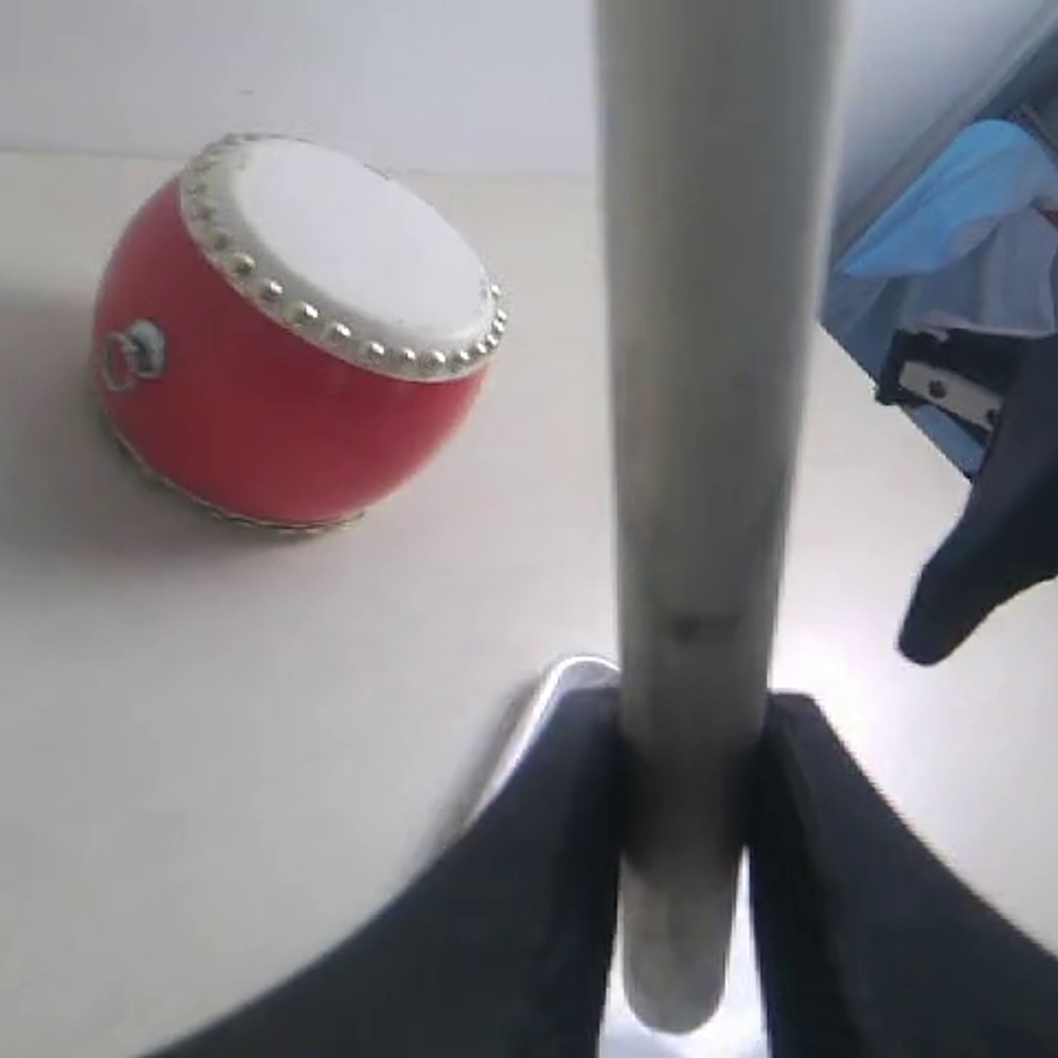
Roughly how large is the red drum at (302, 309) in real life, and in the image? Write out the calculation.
True span ≈ 14.3 cm
Edge pixels: (199, 499), (377, 172)
Span in pixels = √((377 - 199)² + (499 - 172)²) = 372 px
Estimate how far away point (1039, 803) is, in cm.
65.8
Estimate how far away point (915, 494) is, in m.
0.87
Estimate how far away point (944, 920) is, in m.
0.07
